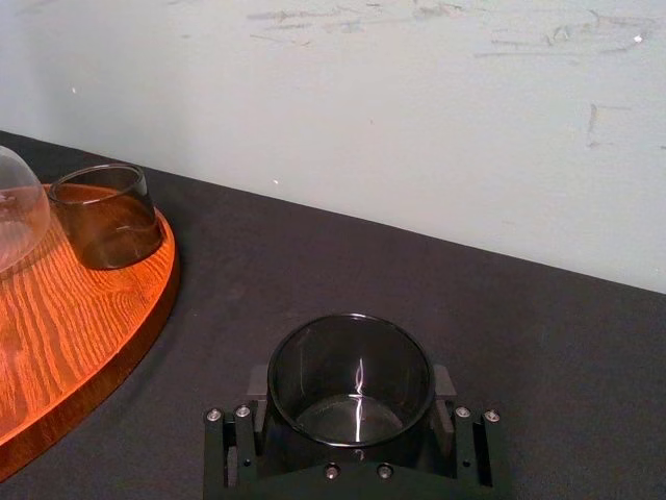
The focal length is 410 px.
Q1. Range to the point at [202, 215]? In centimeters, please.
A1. 39.1 cm

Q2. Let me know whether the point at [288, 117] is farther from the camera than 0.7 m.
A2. no

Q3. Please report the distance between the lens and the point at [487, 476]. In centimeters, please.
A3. 13.7 cm

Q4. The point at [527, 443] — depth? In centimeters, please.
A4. 19.5 cm

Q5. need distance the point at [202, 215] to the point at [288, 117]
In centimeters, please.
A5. 12.3 cm

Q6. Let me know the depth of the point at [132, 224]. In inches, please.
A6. 12.1 in

